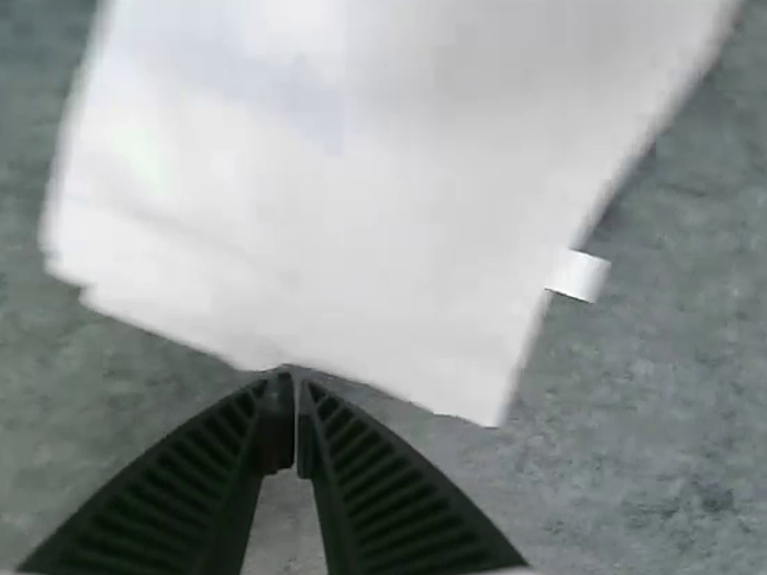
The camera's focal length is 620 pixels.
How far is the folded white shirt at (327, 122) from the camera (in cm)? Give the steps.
Physical size ≈ 17.1 cm
Opposite edges: (83, 64), (614, 190)
Apparent size = √((614 - 83)² + (190 - 64)²) = 546 px
Distance = focal length × physical size / apparent size = 620 × 17.1 / 546 = 19.4 cm
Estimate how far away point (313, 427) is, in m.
0.119
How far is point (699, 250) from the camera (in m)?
0.215
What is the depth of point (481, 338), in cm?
20.5
